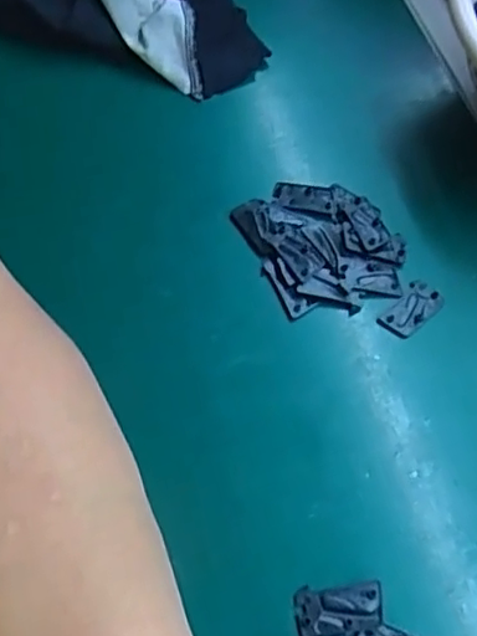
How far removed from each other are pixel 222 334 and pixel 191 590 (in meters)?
0.113

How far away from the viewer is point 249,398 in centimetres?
33.8

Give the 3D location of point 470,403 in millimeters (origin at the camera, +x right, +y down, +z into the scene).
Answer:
(109, 39, 348)

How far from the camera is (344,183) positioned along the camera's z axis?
394 mm

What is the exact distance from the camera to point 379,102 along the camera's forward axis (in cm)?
43.1

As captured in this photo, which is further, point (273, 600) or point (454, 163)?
point (454, 163)

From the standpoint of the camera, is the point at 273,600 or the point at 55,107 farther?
the point at 55,107

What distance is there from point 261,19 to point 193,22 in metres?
0.054

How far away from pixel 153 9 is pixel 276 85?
8.7 centimetres

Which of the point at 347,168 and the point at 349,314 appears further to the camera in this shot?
the point at 347,168

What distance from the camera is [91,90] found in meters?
0.413

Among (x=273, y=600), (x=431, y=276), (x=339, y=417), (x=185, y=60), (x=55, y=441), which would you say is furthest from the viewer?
(x=185, y=60)

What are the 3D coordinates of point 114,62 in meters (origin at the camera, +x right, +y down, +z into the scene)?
(-0.075, -0.154, 0.416)

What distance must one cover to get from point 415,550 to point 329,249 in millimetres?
146

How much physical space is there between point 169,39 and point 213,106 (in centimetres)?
4.7

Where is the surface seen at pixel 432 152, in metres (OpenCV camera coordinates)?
(0.113, -0.097, 0.411)

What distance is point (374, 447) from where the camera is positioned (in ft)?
1.084

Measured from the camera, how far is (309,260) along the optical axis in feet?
1.195

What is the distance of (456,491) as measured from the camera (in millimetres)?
328

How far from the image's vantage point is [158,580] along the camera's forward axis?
25.1cm

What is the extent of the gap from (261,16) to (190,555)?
1.059 feet

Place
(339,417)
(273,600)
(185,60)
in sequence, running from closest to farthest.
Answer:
(273,600) → (339,417) → (185,60)

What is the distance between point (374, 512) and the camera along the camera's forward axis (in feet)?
1.042
